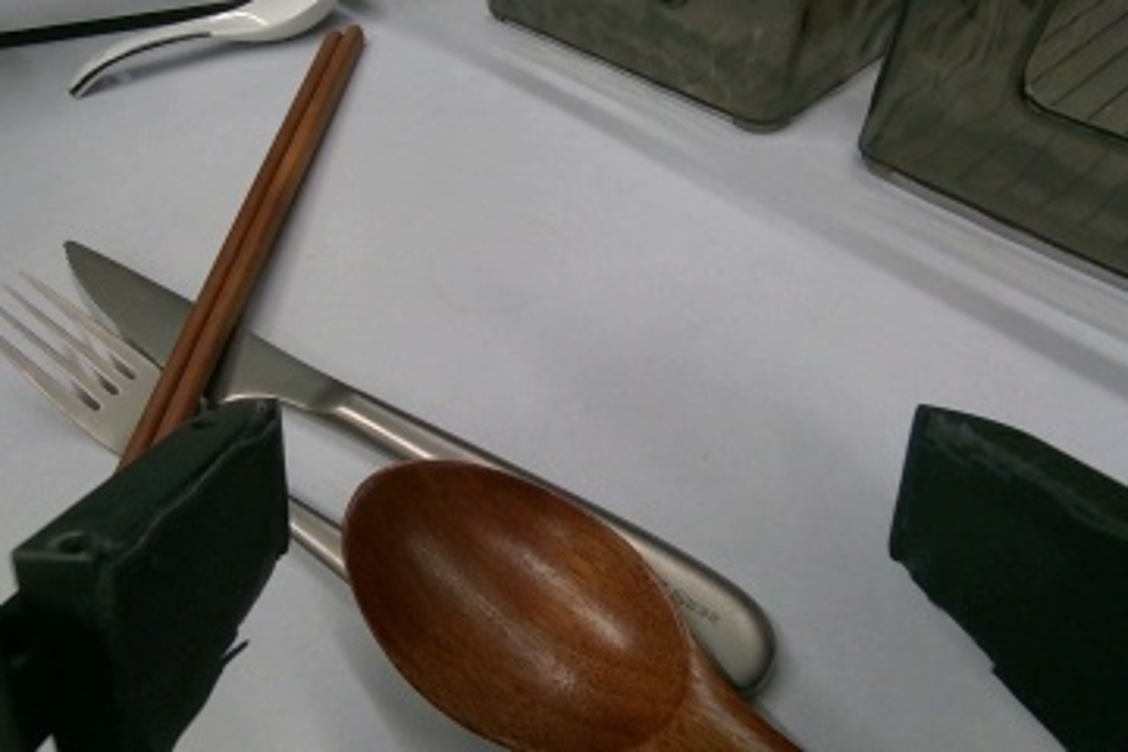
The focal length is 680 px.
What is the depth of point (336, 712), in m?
0.124
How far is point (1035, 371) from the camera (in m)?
0.149
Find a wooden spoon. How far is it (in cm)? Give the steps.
Location: (512, 603)
Endpoints: (456, 715), (641, 564)
Apparent size = sqrt((641 - 456)^2 + (715 - 564)^2) = 239 px
Actual size: about 3.9 cm
Distance = focal length * actual size / apparent size = 680 * 3.9 / 239 = 11.1 cm
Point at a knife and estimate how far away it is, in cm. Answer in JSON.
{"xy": [145, 308], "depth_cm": 19.5}
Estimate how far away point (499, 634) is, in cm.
11.3
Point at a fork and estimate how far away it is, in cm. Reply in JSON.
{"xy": [101, 383], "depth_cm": 18.3}
